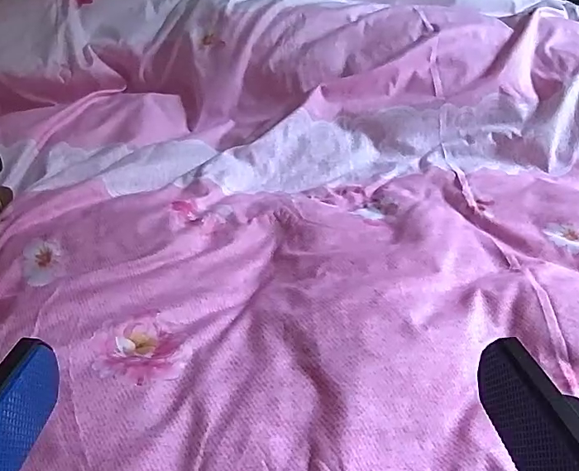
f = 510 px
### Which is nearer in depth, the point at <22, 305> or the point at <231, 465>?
The point at <231, 465>

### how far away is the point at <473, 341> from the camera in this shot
Approximately 0.40m

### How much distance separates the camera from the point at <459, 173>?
Approximately 0.63m

